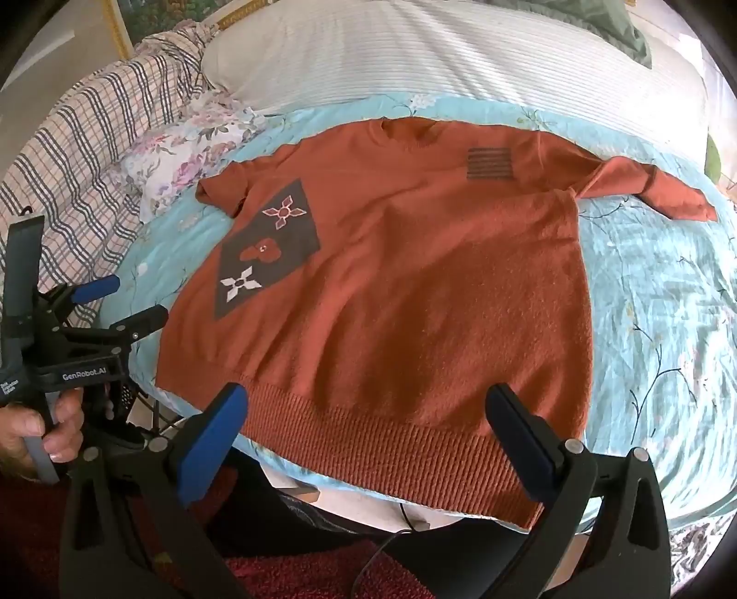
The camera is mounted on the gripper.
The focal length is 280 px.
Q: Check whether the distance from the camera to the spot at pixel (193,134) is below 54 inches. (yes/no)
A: Yes
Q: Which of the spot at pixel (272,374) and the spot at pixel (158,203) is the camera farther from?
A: spot at pixel (158,203)
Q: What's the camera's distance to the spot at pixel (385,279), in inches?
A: 11.4
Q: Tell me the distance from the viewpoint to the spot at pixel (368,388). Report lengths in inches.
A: 8.6
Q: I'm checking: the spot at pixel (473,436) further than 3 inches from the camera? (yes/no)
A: Yes
